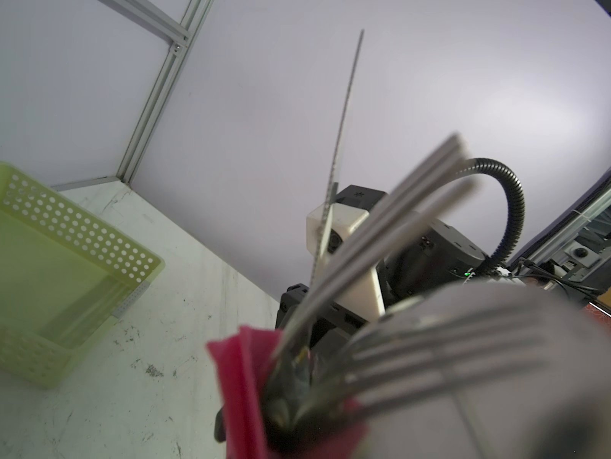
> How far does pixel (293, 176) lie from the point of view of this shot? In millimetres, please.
Around 708 mm.
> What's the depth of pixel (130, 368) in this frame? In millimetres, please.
Around 384 mm.
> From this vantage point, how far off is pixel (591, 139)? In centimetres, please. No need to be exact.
Around 62 cm.
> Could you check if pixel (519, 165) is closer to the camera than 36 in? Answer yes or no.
Yes.
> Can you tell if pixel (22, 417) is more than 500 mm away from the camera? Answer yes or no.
No.
